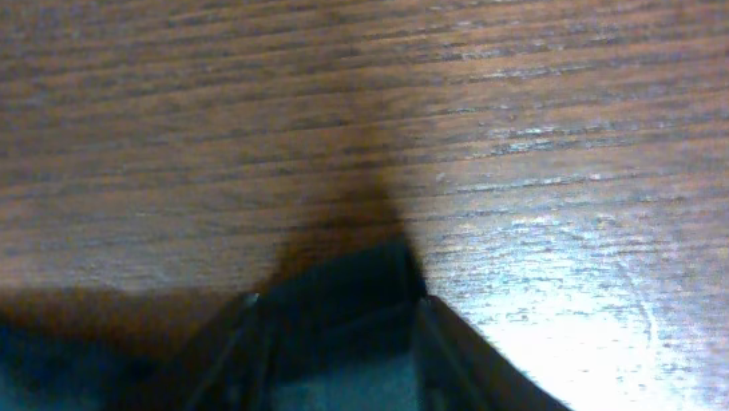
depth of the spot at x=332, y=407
4.0 inches
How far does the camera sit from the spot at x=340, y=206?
3.7 inches
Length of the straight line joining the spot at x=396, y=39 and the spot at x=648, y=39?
1.9 inches
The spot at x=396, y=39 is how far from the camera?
3.4 inches
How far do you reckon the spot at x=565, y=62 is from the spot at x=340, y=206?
2.1 inches
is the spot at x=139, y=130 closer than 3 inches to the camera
no
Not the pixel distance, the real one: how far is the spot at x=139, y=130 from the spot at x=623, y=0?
4.0 inches
